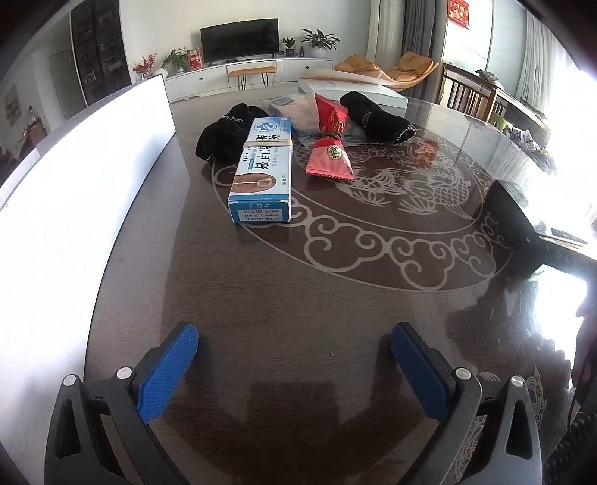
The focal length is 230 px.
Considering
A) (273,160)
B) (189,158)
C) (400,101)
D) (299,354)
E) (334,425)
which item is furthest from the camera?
(400,101)

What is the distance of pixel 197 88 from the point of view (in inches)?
78.48

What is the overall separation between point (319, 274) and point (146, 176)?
0.720 feet

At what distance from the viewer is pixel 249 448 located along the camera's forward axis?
3.22 inches

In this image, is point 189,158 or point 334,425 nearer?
point 334,425

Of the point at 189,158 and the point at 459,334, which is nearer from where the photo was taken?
the point at 459,334

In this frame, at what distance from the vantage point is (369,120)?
22.5cm

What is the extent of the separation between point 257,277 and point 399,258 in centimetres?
9.5

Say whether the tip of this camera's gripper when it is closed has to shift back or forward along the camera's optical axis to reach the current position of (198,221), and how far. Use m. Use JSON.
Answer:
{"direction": "forward", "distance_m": 0.036}

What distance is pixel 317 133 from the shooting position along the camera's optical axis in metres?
0.23

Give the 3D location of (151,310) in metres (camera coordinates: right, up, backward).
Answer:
(-0.090, -0.033, -0.124)

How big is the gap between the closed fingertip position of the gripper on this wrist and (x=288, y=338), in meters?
0.02

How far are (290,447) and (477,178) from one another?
0.34m

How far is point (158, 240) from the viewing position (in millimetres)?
157

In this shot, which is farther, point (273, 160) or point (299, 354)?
point (273, 160)

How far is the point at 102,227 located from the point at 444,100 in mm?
2758

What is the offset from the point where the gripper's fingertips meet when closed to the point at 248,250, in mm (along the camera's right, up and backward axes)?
(-29, 40, -20)

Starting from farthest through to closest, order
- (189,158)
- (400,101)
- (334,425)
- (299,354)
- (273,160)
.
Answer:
(400,101), (189,158), (273,160), (299,354), (334,425)

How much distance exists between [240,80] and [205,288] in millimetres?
2804

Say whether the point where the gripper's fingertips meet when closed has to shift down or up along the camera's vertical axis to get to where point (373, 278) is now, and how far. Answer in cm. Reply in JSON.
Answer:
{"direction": "up", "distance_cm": 2.3}

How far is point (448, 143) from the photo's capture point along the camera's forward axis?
0.28m

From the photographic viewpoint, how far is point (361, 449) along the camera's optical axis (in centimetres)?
8.0

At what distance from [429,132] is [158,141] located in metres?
0.41

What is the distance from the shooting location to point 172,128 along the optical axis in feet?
0.90

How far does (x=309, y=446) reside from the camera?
83 mm

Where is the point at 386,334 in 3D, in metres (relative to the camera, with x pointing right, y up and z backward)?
(0.052, -0.042, -0.116)

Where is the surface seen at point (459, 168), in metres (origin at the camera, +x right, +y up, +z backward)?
(0.223, 0.121, -0.230)
